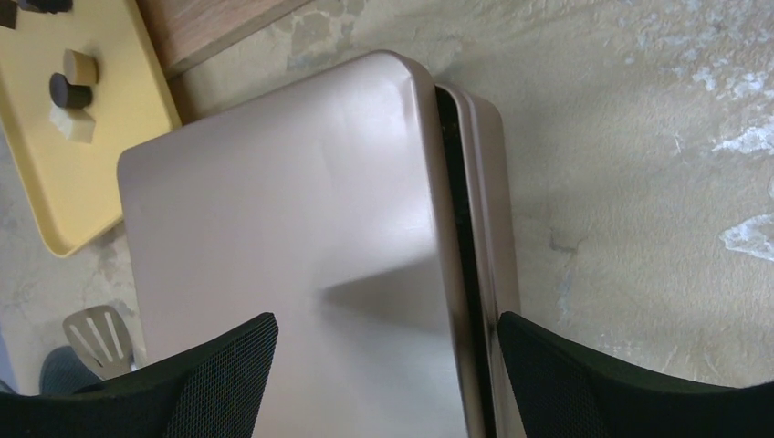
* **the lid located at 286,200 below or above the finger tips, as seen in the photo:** Above
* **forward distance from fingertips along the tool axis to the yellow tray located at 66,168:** 21 cm
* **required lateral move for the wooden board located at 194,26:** Left
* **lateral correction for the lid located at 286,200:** Left
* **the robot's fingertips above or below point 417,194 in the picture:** Below
